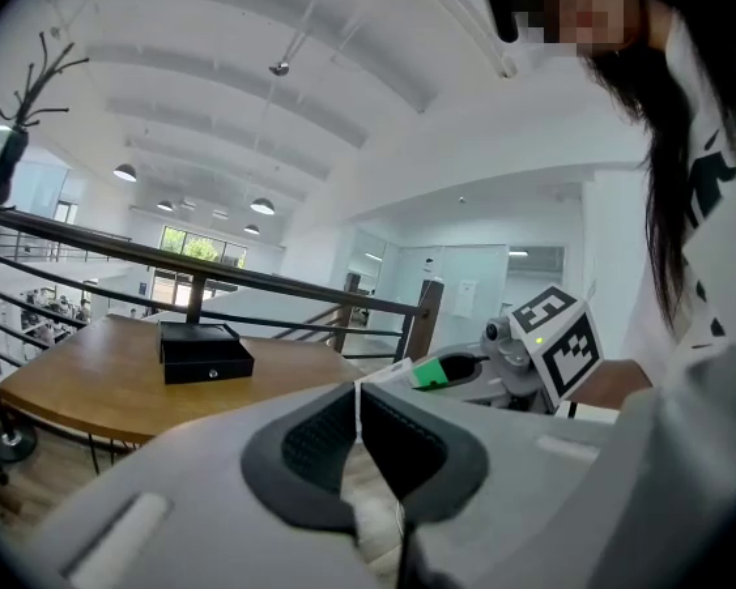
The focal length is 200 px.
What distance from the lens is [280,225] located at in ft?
17.884

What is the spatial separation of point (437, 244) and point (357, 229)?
1705 millimetres

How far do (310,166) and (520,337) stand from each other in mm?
4852

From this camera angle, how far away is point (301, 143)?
122.67 inches

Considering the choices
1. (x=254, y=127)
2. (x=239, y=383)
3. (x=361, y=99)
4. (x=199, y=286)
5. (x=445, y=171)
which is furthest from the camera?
(x=254, y=127)

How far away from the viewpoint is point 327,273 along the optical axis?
12.677 feet

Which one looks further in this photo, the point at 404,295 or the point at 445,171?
the point at 404,295

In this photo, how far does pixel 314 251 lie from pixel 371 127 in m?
2.871

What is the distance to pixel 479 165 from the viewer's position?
1367 millimetres

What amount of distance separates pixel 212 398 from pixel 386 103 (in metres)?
3.486

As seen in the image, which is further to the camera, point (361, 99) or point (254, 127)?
point (254, 127)

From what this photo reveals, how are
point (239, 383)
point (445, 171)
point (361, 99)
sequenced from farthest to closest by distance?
point (361, 99)
point (445, 171)
point (239, 383)

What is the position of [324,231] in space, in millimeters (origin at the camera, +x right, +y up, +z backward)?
(-960, 1406, -4203)

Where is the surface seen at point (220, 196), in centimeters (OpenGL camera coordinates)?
(-437.9, 289.4, -456.9)

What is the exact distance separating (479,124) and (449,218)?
2362mm

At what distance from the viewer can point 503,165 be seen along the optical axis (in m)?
1.200

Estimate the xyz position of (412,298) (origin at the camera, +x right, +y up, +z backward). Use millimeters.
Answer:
(963, -89, -4226)

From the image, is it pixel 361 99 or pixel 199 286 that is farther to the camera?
pixel 361 99

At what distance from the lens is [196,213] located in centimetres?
442.2

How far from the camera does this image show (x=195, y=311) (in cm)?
70.2

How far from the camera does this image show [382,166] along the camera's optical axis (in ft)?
8.038

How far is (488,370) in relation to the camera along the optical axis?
0.548 ft

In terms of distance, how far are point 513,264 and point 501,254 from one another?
107.84 inches
